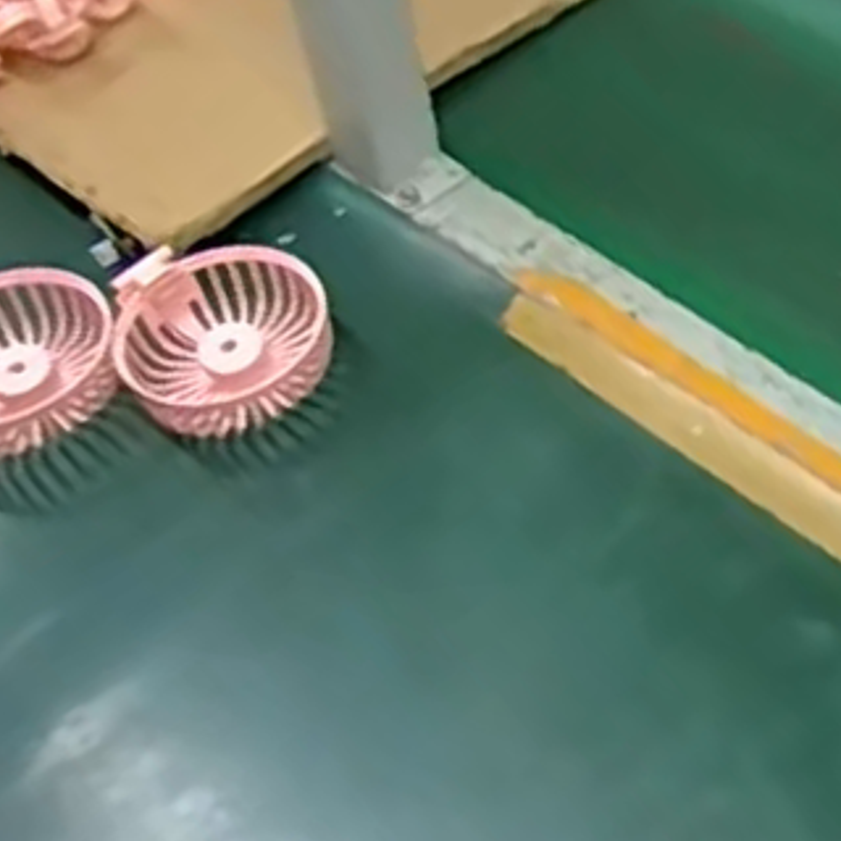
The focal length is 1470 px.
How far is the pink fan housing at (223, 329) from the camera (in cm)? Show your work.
Edges: (113, 340), (334, 340)
Physical span ≈ 9.8 cm
Span in the image = 334 - 113 = 221 px
Distance from the camera = focal length × physical span / span in the image = 1470 × 9.8 / 221 = 65.2 cm
